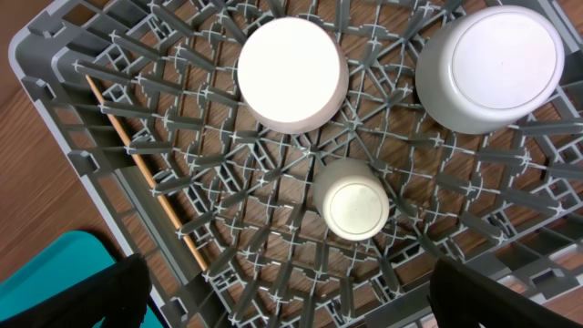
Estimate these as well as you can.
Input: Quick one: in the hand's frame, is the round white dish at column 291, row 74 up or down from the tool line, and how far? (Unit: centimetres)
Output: up: 3 centimetres
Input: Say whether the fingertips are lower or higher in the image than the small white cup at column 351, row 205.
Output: lower
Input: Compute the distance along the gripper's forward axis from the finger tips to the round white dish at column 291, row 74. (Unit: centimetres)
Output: 21 centimetres
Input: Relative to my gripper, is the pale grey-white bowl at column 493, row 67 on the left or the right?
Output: right
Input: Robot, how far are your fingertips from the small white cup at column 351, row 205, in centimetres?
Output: 17 centimetres
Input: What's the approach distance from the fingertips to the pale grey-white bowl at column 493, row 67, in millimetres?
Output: 186 millimetres
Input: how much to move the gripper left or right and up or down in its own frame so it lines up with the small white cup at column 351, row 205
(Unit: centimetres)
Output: right: 5 centimetres, down: 7 centimetres
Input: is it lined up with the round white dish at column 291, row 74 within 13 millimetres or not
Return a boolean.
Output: false
